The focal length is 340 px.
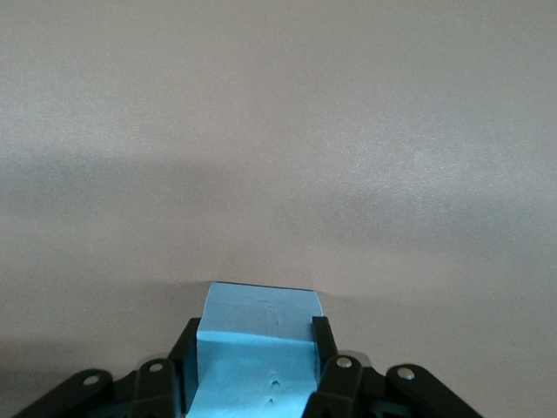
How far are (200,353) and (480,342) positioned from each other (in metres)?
0.176

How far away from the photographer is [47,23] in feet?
0.572

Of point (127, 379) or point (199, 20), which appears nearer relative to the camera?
point (127, 379)

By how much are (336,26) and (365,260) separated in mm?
133

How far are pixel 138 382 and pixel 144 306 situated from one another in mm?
94

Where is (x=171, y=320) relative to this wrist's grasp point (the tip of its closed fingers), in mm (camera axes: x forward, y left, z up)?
(30, 52, -4)

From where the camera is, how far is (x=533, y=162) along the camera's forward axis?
0.656ft

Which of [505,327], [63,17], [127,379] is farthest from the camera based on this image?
[505,327]

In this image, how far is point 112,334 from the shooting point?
0.192 m

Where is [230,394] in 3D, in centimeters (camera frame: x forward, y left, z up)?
(13.4, 2.0, -7.4)

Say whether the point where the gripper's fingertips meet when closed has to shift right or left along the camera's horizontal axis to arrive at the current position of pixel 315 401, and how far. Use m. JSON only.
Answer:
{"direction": "right", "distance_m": 0.020}

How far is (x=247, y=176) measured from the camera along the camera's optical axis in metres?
0.189

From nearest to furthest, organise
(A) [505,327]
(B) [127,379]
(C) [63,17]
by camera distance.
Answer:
(B) [127,379], (C) [63,17], (A) [505,327]

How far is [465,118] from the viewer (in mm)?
195

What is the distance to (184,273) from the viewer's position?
0.630 ft

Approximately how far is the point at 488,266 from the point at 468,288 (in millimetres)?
18

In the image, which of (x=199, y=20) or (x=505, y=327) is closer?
(x=199, y=20)

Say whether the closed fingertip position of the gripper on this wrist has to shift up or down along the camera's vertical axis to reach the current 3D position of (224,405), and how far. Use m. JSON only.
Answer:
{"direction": "down", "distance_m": 0.019}

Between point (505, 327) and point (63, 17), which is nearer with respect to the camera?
point (63, 17)

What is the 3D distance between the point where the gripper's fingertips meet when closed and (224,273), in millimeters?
44

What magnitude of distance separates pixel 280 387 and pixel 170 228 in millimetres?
102

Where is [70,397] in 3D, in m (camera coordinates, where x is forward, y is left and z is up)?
(0.097, 0.061, -0.055)

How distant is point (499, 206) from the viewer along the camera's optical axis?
7.92 inches

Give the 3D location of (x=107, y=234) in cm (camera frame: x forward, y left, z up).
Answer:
(18.7, 9.7, -1.4)

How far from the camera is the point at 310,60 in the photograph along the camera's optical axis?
18.5 centimetres

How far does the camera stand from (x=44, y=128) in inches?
7.06

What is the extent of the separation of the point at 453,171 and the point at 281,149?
0.103 metres
